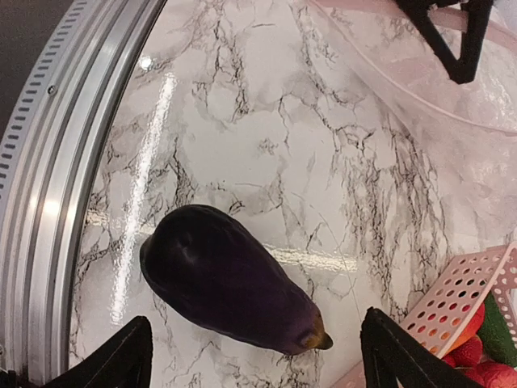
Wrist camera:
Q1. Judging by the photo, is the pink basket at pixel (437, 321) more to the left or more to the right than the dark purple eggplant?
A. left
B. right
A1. B

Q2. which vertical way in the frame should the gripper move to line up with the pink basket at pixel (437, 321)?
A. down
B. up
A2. A

